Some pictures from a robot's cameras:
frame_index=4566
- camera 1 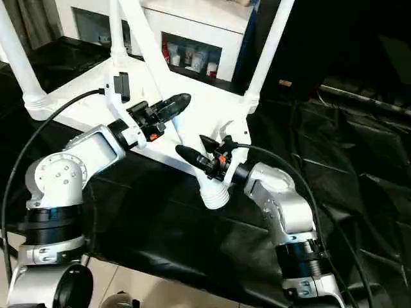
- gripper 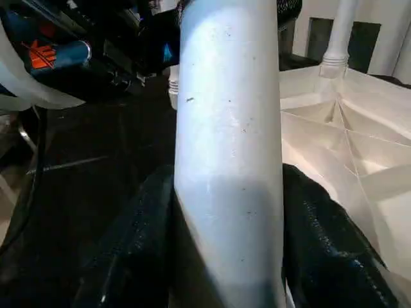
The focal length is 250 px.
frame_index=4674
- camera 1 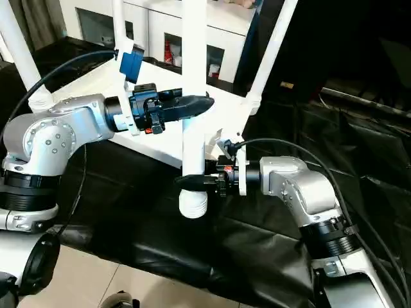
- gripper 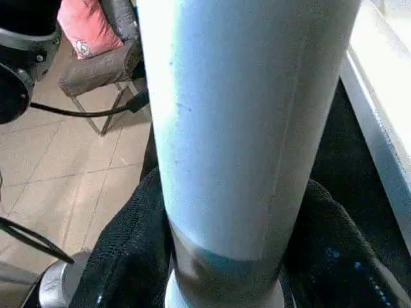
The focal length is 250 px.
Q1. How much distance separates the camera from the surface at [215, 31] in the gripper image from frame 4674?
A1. I'd say 3.9 centimeters.

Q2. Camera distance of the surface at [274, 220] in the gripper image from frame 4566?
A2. Approximately 8.0 centimeters.

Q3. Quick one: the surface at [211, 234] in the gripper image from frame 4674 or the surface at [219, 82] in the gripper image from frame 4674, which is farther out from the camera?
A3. The surface at [211, 234] in the gripper image from frame 4674 is further.

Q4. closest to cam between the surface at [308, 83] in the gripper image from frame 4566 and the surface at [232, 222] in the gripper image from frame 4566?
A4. The surface at [232, 222] in the gripper image from frame 4566 is in front.

